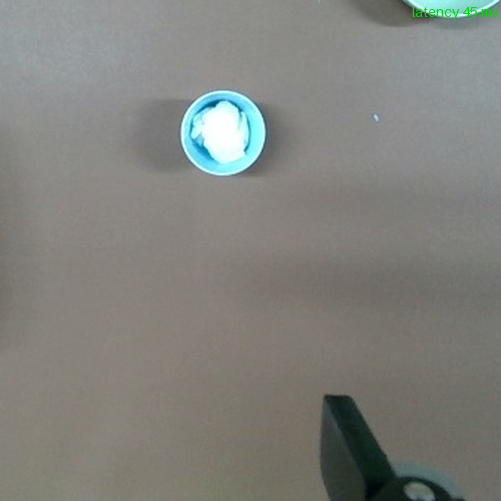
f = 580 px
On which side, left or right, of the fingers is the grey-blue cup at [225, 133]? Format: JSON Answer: {"answer": "right"}
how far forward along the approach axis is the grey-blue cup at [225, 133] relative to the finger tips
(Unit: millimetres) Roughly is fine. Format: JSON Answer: {"answer_mm": 427}
